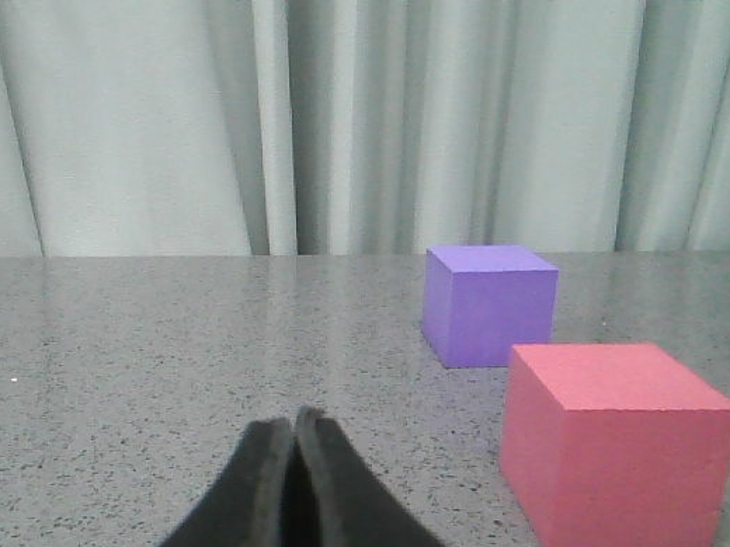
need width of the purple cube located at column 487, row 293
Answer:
8.0 cm.
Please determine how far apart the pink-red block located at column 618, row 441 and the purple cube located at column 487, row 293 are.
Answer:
16.5 cm.
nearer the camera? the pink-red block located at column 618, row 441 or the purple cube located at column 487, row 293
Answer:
The pink-red block.
